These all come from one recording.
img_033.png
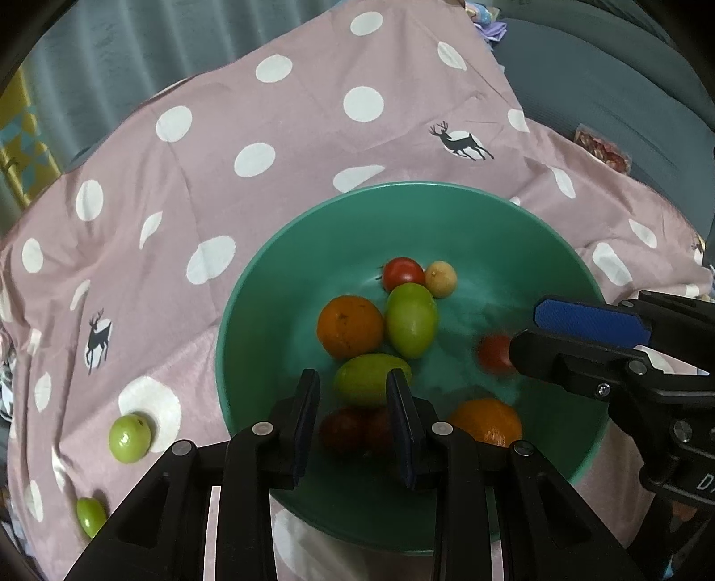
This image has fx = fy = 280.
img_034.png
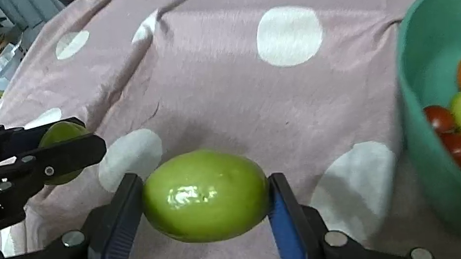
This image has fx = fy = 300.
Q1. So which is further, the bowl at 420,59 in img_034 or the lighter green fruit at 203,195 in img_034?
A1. the bowl

